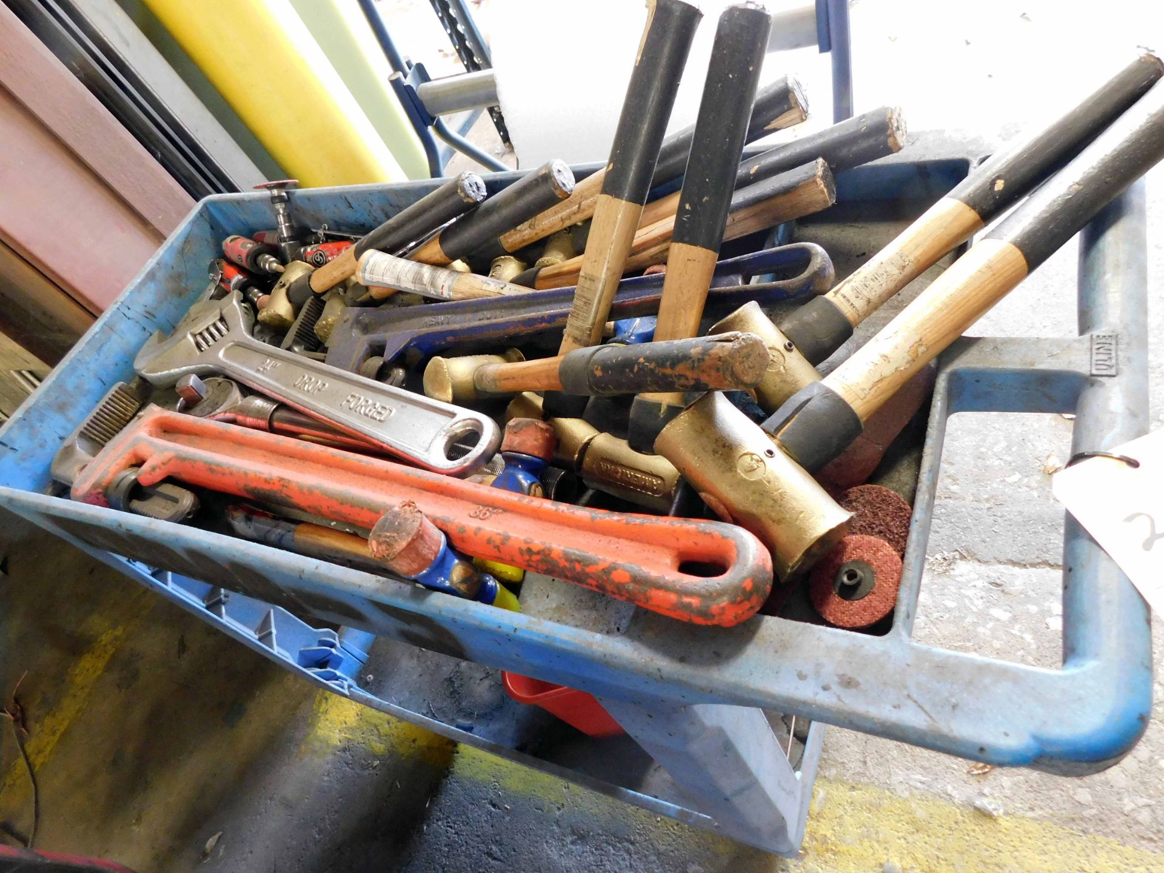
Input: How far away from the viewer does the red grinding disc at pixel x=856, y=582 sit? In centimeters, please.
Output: 54.7 cm
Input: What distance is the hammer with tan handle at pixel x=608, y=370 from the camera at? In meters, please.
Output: 0.561 m
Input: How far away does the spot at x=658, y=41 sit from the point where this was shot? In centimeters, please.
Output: 58.0 cm
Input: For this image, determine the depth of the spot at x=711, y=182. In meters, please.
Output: 0.563 m
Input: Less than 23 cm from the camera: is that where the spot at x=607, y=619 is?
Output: no
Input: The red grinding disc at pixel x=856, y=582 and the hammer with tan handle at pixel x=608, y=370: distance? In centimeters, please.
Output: 23.6 cm
